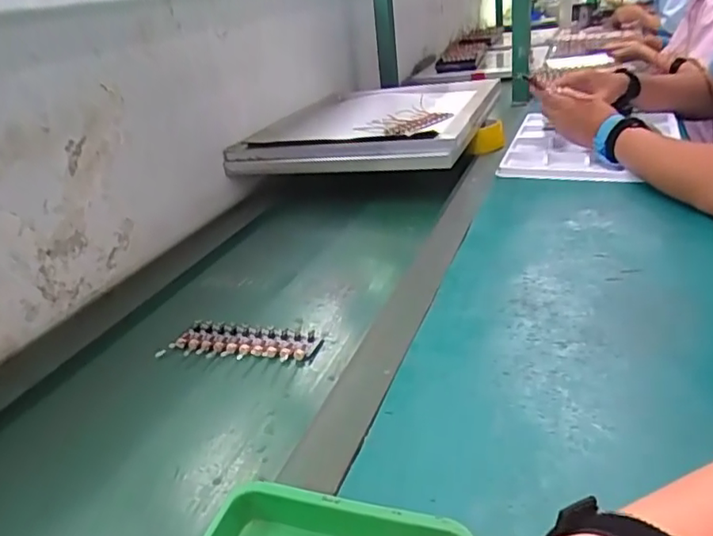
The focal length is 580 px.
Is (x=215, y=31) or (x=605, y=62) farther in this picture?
(x=605, y=62)

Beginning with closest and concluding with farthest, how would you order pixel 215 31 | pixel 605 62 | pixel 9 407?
pixel 9 407 < pixel 215 31 < pixel 605 62

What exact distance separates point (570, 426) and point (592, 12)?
226.7 centimetres

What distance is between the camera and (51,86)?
28.03 inches

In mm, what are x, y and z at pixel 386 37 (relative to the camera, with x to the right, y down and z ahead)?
(98, -761, 1931)

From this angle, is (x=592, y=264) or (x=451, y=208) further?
(x=451, y=208)

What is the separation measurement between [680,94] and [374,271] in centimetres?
66.1

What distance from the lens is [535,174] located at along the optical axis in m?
0.962

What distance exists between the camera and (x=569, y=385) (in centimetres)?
49.5

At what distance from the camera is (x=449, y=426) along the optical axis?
1.522ft

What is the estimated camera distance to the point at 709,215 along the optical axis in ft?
2.523

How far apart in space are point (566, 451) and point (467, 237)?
381 millimetres

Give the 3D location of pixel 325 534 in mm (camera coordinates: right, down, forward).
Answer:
(-20, 172, 377)

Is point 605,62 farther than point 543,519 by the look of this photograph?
Yes

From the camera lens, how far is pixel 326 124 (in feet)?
3.965

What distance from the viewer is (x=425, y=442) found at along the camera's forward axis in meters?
0.450

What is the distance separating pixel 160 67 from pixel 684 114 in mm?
967

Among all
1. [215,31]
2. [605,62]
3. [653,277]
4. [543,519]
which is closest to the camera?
[543,519]

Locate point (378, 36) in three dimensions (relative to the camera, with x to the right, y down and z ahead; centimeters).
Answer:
(7.1, -75.2, 190.3)

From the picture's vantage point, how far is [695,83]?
1088mm

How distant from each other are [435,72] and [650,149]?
1293 millimetres

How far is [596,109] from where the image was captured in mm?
1013

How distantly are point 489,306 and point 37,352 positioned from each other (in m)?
0.510
